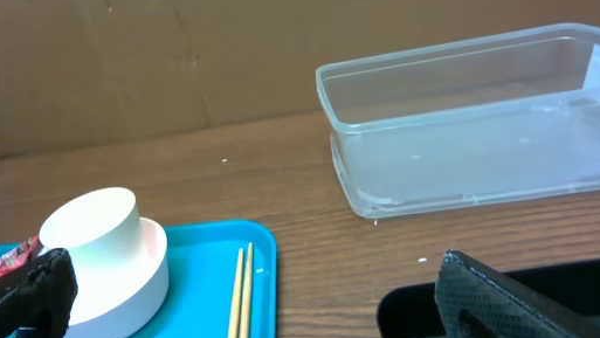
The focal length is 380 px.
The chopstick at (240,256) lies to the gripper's left.
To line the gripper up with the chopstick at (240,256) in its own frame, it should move 1 inch to the left and 7 inches down.
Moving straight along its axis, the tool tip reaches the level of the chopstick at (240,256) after 8 inches.
